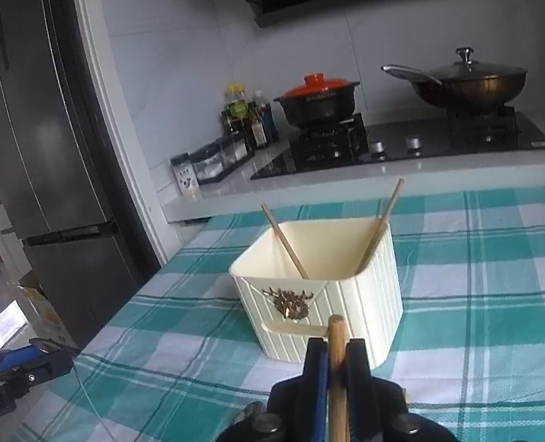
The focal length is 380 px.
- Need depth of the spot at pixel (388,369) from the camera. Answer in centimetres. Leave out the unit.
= 36.9
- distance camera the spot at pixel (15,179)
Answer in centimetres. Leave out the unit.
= 127.6
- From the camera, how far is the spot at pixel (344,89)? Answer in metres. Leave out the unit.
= 0.975
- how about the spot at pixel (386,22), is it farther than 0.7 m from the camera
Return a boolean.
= True
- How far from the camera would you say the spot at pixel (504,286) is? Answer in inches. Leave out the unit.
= 16.4
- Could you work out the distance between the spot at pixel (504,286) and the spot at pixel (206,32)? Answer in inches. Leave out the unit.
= 49.8
